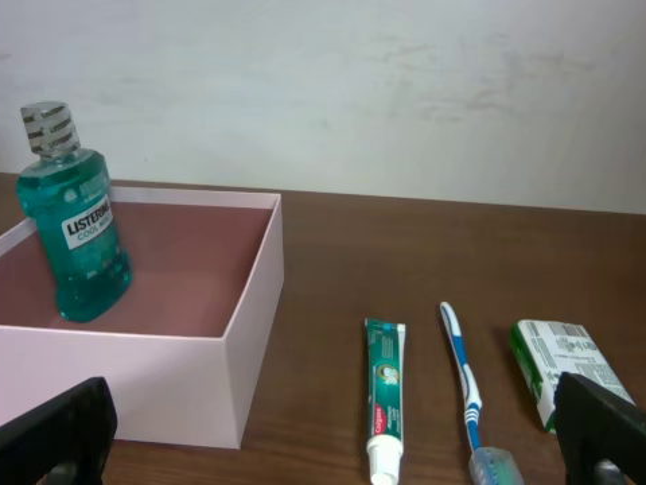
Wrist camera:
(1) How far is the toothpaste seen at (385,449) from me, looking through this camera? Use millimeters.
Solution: 255 millimetres
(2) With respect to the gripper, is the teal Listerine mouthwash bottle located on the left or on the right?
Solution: Left
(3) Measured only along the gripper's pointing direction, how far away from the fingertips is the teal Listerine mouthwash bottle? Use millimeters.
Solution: 234 millimetres
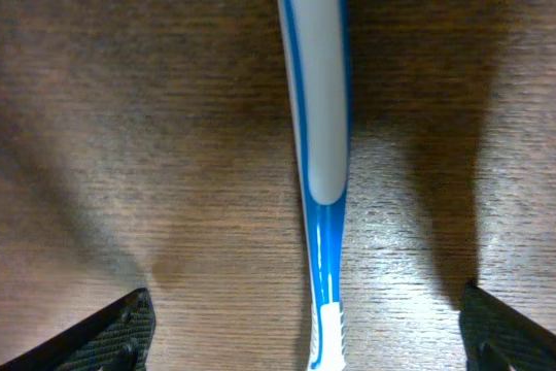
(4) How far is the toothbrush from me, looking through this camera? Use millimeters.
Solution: 47 millimetres
